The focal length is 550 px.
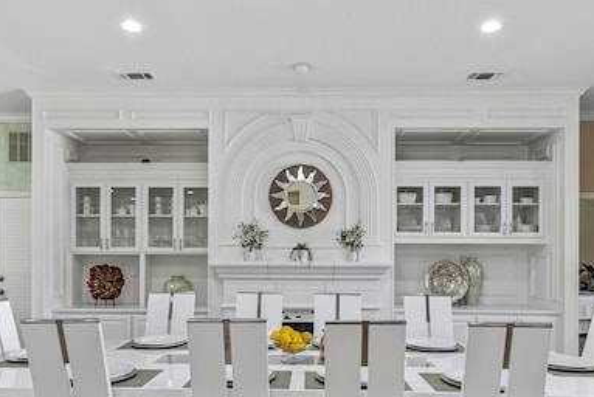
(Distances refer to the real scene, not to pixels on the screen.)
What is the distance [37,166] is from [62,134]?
0.46 meters

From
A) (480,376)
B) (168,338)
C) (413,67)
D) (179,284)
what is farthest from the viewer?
(179,284)

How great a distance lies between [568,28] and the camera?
3.61 m

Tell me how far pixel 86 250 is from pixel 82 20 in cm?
249

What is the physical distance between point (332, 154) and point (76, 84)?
7.58 ft

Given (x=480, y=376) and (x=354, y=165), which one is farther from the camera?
(x=354, y=165)

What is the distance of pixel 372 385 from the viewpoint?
1923 mm

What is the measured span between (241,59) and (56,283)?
2721 mm

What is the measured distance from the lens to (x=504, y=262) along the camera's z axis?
5.49 metres

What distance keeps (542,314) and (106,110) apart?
169 inches

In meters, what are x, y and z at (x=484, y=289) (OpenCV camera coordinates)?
(1.89, 0.92, 5.48)

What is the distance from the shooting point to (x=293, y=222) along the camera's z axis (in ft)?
16.3

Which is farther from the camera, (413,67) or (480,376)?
(413,67)

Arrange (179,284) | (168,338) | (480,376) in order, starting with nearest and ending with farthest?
1. (480,376)
2. (168,338)
3. (179,284)

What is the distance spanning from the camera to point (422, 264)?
18.1ft

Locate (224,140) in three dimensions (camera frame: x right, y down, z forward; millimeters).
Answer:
(-657, -516, 4994)

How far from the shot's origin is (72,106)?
5.03 meters

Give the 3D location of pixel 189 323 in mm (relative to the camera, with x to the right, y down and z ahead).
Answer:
(-390, 456, 1965)

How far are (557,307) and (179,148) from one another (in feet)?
13.0

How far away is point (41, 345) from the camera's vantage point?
2.03 meters

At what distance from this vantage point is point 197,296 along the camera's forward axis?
18.4 feet

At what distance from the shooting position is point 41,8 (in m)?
3.35

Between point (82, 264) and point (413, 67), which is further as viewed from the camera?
point (82, 264)
